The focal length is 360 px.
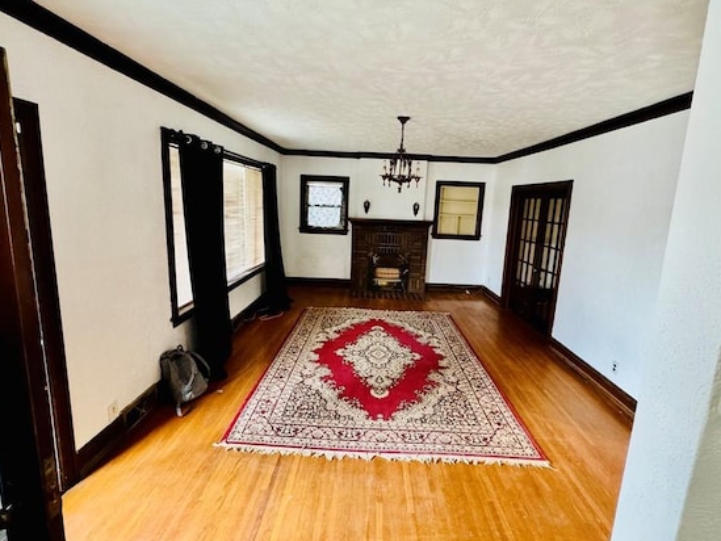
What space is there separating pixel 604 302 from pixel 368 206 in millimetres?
3703

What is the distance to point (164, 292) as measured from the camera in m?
2.74

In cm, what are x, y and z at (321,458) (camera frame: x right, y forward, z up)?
(-24, 229, -117)

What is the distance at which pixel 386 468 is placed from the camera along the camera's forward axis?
2232 millimetres

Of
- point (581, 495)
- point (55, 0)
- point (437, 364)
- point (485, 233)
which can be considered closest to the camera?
point (55, 0)

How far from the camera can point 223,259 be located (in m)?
3.48

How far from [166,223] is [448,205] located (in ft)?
15.2

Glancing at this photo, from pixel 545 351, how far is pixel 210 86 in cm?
414

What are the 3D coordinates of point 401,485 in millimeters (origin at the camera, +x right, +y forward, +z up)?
(236, 2106, -1224)

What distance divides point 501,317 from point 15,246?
525 centimetres

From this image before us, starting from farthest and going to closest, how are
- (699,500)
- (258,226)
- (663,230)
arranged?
(258,226) > (663,230) > (699,500)

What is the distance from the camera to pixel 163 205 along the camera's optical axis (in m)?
2.66

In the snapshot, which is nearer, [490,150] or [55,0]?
[55,0]

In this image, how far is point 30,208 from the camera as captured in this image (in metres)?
1.61

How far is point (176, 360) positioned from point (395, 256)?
3.95 metres

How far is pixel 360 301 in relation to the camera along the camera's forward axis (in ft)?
18.4

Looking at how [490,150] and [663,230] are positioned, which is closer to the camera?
[663,230]

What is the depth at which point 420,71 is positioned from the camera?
2123 mm

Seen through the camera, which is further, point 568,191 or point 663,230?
point 568,191

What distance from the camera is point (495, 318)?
16.6 ft

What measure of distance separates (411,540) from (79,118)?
2708 mm

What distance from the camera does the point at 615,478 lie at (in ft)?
7.19

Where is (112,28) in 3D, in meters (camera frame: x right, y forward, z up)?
(-1.22, 1.73, 1.20)
